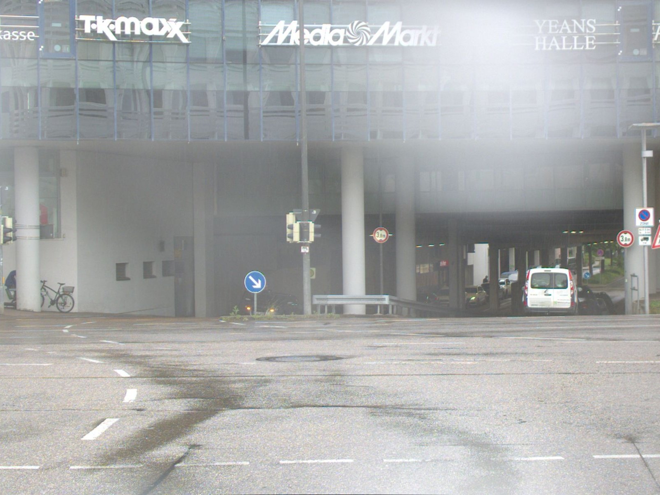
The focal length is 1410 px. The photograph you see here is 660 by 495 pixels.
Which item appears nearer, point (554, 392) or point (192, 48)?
point (554, 392)

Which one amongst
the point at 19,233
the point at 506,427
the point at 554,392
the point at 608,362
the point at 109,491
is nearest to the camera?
the point at 109,491

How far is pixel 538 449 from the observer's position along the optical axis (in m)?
10.3

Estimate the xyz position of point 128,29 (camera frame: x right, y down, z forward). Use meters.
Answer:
(-6.36, -6.86, 44.66)

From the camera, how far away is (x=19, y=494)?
847cm

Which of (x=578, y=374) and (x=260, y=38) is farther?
(x=260, y=38)

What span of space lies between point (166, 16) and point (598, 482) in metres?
39.0

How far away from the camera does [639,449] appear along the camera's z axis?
10.1 meters

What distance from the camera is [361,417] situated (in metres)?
12.3

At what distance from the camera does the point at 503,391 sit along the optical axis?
47.1ft

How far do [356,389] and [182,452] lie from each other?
5.14 metres

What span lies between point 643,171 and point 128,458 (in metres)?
42.4

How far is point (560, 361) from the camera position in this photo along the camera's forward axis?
732 inches

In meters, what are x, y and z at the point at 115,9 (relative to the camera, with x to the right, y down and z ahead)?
(-7.13, -7.86, 46.92)

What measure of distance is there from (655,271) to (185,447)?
4162cm

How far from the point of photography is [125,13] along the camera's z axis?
1771 inches

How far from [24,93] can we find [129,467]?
35.6m

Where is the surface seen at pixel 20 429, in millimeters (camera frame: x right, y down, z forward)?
(-2602, 1519, 11875)

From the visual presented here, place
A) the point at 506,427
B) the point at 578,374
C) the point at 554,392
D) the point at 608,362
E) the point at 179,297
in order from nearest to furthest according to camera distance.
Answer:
1. the point at 506,427
2. the point at 554,392
3. the point at 578,374
4. the point at 608,362
5. the point at 179,297

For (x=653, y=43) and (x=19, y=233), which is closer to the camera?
(x=19, y=233)

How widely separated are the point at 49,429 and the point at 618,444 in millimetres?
4736

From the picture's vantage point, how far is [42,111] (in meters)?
44.1

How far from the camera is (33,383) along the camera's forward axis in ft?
53.8
